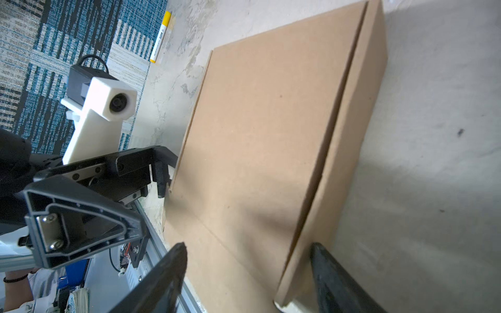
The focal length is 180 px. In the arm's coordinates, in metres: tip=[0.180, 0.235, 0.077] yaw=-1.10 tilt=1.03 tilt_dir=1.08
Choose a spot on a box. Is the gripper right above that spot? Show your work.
Box: pixel (275, 133)
Going straight down, the gripper lands at: (259, 252)
Offset right in the image ≈ 0.017 m
Offset up in the image ≈ 0.063 m
Image right, in the arm's axes = (cos(yaw), sin(yaw)) = (cos(-1.10), sin(-1.10)) = (0.454, -0.891)
Image up, in the arm's axes = (-sin(yaw), cos(yaw)) = (0.891, 0.454)
Move = offset right × image right + offset up × image up = 0.017 × (0.454, -0.891) + 0.063 × (0.891, 0.454) = (0.064, 0.013) m
Target = tip + move = (0.180, 0.235) + (0.064, 0.013) = (0.244, 0.248) m
Distance to move = √(0.064² + 0.013²) = 0.065 m
Lined up (within 0.02 m)? 0.065 ≥ 0.02, so no
